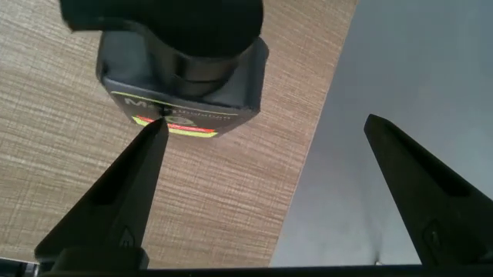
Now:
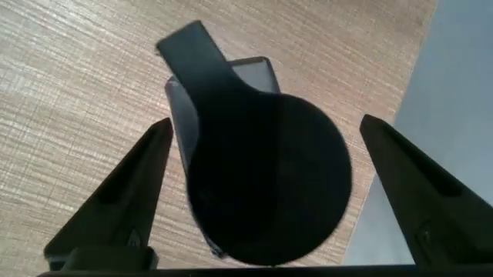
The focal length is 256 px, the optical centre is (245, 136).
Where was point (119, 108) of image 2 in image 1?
[65, 63]
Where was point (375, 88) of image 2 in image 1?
[314, 44]
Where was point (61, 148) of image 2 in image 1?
[7, 103]
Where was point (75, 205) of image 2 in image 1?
[27, 157]
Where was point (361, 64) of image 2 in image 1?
[300, 21]
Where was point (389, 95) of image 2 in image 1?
[327, 50]
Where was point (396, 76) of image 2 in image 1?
[333, 33]
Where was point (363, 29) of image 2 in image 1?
out of view
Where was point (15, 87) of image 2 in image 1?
out of view
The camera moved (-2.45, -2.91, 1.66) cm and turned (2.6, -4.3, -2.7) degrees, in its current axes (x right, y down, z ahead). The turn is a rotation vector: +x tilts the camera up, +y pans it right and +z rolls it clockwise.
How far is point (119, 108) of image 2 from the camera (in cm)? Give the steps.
In image 1: (65, 63)
Lens distortion: small
Corrected for the turn = (65, 63) rotated by (-2.6, 4.3, 2.7) degrees = (97, 71)
Shift in y = 71 - 108 = -37 px
Pixels from centre = 71 - 136 = -65 px
Depth = (focal length * move down - pixels from centre * move ahead) / shift = (256 * (-2.91) - (-65) * 1.66) / (-37) = (-744.96 - (-107.9)) / (-37) = -637.06 / (-37) = 17.2 cm
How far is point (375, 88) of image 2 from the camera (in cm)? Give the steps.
In image 1: (314, 44)
Lens distortion: small
Corrected for the turn = (314, 44) rotated by (-2.6, 4.3, 2.7) degrees = (338, 59)
Shift in x = 338 - 375 = -37 px
Pixels from centre = 338 - 245 = 93 px
Depth = (focal length * move right - pixels from centre * move ahead) / shift = (256 * (-2.45) - 93 * 1.66) / (-37) = (-627.2 - 154.38) / (-37) = -781.58 / (-37) = 21.1 cm
